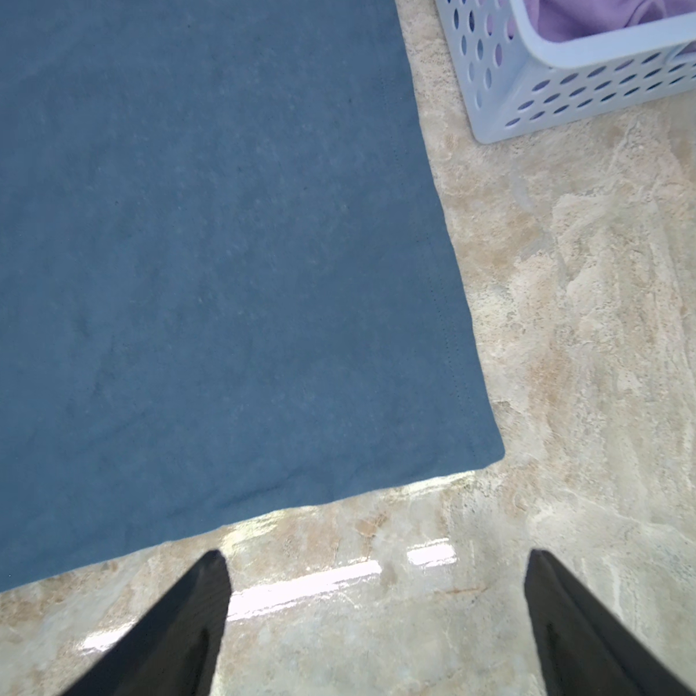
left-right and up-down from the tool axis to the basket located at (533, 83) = 66mm right, 110mm up.
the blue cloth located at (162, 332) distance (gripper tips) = 183mm.
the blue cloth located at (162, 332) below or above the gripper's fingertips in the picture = Above.
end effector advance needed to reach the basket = 148mm.
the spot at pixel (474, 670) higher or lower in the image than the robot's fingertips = Lower.
